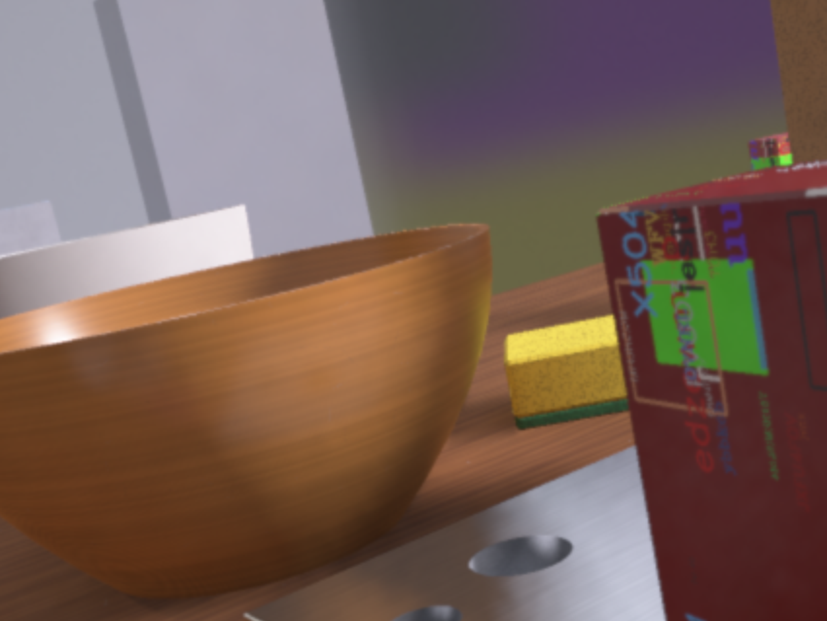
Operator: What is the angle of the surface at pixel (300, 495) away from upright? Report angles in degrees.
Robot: roughly 34°
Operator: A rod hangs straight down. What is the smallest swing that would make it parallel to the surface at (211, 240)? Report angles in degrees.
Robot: roughly 4°
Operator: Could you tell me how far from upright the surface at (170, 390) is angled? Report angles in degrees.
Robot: roughly 14°
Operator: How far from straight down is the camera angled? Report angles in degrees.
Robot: roughly 83°
